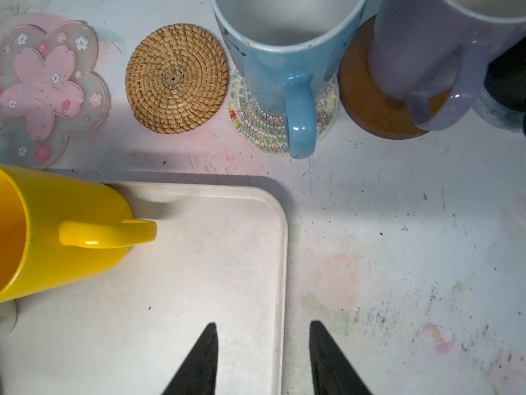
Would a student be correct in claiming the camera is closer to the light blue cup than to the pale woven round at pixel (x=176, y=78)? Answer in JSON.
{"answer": "yes"}
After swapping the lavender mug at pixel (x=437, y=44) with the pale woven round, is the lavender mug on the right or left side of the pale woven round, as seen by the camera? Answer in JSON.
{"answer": "left"}
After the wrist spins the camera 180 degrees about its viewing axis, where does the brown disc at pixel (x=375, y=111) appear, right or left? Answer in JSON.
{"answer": "left"}
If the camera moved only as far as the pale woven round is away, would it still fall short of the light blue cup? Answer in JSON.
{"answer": "no"}
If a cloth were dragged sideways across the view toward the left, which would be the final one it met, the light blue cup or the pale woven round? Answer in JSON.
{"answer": "the pale woven round"}
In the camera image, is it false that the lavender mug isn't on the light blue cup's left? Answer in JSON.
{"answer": "no"}
